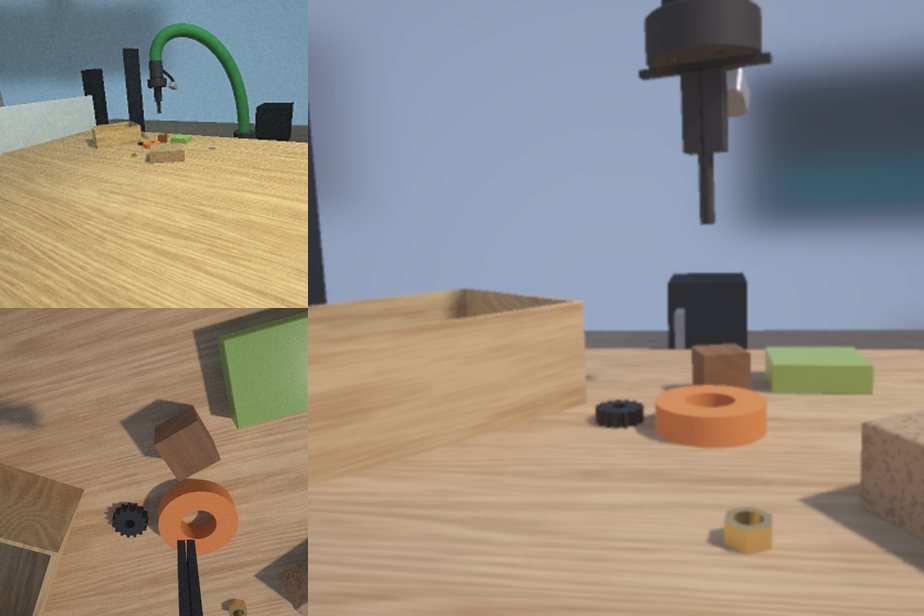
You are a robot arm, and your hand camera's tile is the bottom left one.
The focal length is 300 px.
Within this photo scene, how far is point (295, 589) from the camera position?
290mm

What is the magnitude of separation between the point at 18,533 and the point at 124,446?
9.9 centimetres

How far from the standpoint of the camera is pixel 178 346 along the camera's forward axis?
0.210 m

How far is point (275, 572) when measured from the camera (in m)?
0.313

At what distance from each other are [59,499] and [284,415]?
0.184 metres

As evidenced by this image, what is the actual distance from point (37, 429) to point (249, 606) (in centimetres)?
29.6

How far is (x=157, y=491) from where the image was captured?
0.268m

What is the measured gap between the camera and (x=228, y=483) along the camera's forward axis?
263 millimetres

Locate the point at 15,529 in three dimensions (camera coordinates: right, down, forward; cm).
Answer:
(-9.2, 4.5, 20.6)

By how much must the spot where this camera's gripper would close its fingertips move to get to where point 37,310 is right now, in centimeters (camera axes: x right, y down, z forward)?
(-9.1, -14.0, 7.4)

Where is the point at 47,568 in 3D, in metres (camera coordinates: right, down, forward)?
(-0.072, 0.073, 0.208)

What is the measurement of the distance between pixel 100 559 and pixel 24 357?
0.200 m

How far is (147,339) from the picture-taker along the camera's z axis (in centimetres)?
20.9

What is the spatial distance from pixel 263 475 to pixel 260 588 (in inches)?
5.73

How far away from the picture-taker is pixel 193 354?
8.37 inches

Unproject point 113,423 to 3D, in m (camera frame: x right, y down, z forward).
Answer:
(-0.032, -0.031, 0.239)

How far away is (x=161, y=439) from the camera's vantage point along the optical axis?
0.689ft

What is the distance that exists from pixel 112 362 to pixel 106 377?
12 mm

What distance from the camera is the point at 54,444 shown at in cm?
24.8
